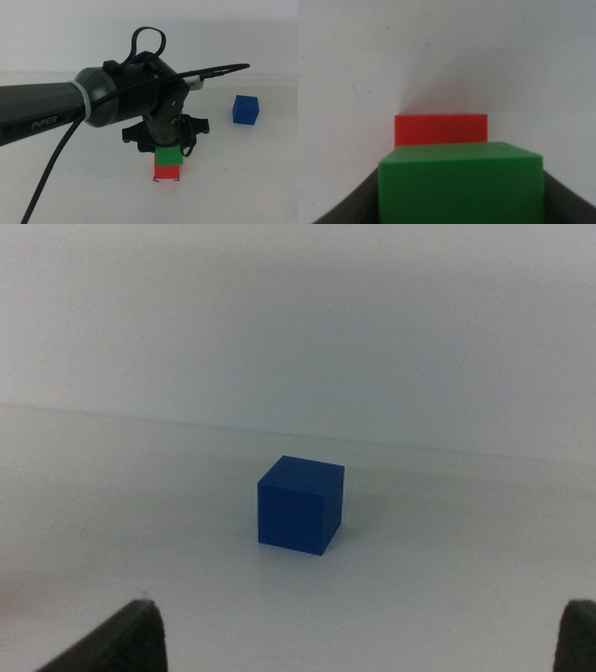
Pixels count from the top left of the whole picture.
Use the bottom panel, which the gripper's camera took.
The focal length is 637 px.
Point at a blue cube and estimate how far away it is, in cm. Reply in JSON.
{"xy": [299, 504], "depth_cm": 44.7}
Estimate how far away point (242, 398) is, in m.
0.647
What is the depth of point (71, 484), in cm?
54.7
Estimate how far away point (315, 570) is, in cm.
44.5
